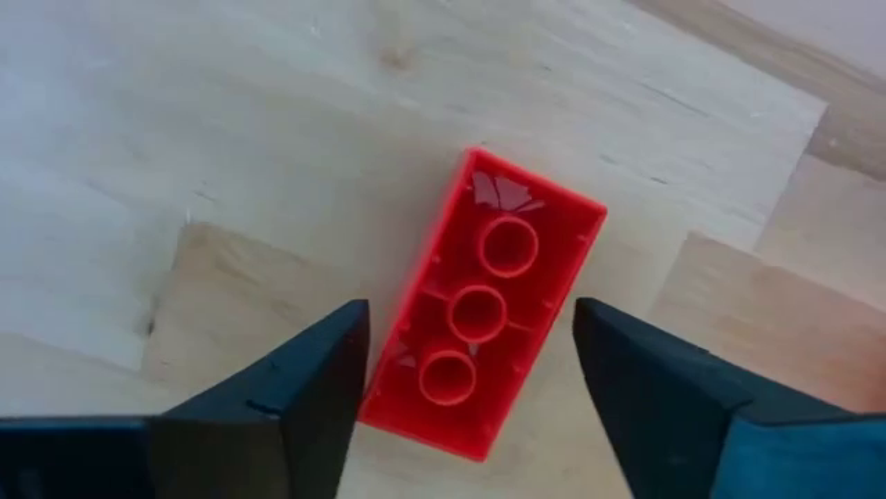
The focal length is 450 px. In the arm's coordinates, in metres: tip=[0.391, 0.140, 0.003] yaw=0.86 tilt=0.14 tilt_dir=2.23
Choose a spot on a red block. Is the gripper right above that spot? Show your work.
Red block: at (518, 226)
Spot straight below the gripper: (484, 323)
Error right in the picture ~ 0.005 m
Error up in the picture ~ 0.025 m
Picture right, in the arm's axes = (cos(yaw), sin(yaw)) = (cos(0.86), sin(0.86)) = (0.652, 0.758)
Picture up, in the arm's axes = (-sin(yaw), cos(yaw)) = (-0.758, 0.652)
Move = error right * picture right + error up * picture up = 0.005 * (0.652, 0.758) + 0.025 * (-0.758, 0.652) = (-0.016, 0.020) m
New position = tip + move = (0.391, 0.140) + (-0.016, 0.020) = (0.375, 0.160) m
Distance to move = sqrt((-0.016)**2 + 0.020**2) = 0.026 m
Lined up (within 0.02 m)? 0.026 >= 0.02, so no
